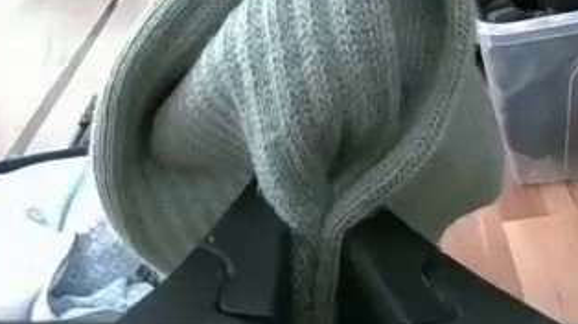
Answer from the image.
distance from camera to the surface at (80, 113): 2682 mm
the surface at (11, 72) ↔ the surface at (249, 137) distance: 3626 mm
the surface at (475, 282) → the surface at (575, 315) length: 357 mm
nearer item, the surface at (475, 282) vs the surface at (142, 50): the surface at (475, 282)
